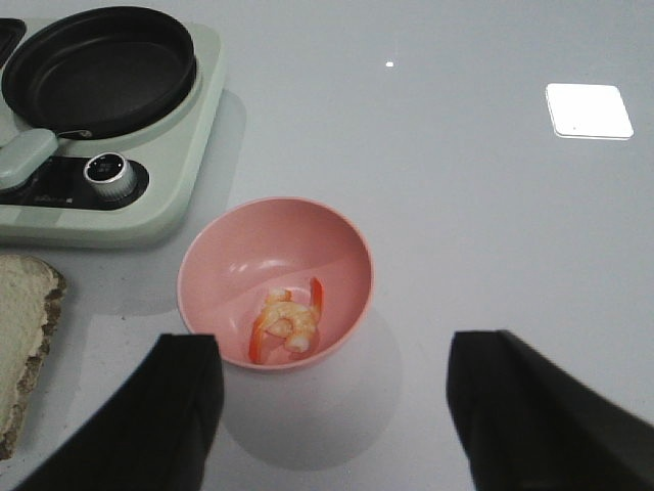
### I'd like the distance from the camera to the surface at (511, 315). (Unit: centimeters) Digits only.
38.5

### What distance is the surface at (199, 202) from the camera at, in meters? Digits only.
0.456

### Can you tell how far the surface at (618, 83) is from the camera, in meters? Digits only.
0.535

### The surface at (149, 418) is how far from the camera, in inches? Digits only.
3.2

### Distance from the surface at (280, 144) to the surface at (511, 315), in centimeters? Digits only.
26.4

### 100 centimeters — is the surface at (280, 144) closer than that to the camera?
yes

